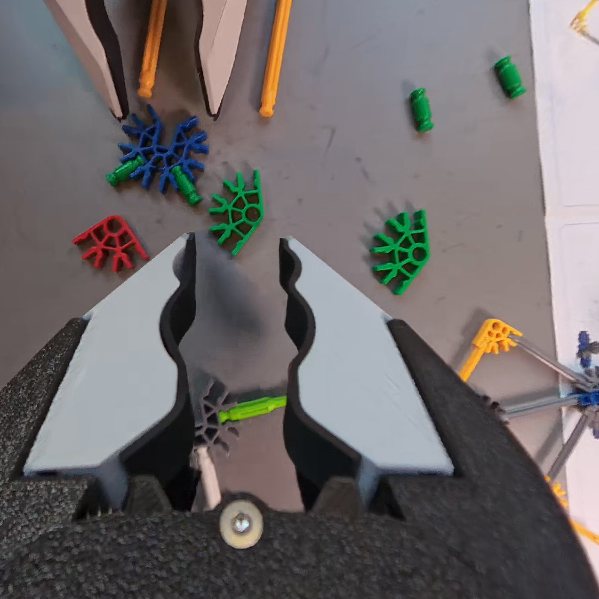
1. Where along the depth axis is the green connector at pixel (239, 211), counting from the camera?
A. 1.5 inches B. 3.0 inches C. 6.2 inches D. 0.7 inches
C
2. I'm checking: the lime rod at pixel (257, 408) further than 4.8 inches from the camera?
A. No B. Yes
B
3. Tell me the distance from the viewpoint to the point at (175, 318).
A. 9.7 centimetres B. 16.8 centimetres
A
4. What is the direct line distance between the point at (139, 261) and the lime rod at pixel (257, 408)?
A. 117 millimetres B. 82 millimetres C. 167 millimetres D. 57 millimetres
B
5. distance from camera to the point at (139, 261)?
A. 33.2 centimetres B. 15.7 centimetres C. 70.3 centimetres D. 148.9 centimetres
B
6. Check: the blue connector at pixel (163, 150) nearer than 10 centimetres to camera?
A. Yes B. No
B
